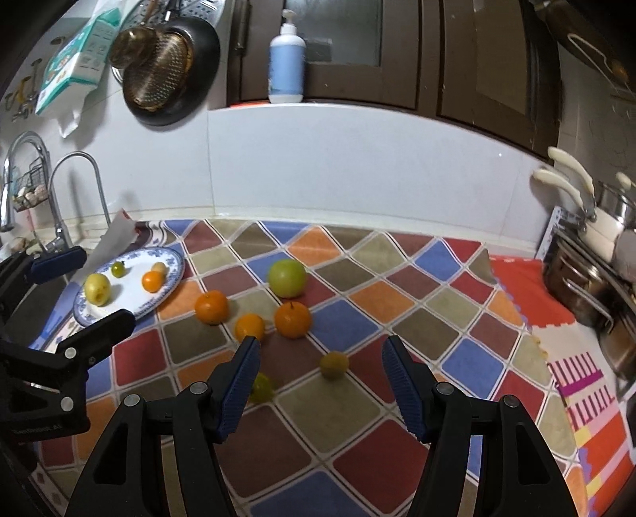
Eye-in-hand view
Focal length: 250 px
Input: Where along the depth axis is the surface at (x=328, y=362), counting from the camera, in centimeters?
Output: 21.7 cm
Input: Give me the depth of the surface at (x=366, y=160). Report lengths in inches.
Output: 14.6 in
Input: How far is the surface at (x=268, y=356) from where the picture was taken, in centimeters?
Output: 24.0 cm
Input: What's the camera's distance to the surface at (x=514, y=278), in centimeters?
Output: 37.5 cm
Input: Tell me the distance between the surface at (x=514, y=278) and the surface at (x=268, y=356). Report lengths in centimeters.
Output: 46.2 cm
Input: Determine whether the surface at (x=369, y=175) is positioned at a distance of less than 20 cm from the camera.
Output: no
